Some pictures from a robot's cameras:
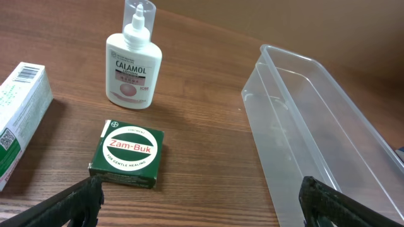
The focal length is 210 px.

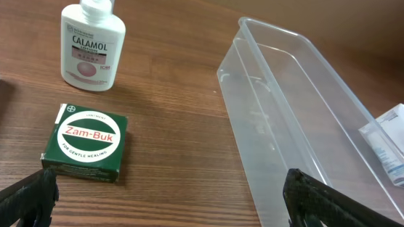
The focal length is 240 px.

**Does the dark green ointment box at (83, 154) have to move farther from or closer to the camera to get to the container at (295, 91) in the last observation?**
farther

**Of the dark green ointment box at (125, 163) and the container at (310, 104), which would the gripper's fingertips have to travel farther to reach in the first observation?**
container

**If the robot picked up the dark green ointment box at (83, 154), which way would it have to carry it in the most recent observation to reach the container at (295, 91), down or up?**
up

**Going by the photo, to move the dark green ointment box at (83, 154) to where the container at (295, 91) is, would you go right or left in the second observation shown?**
right

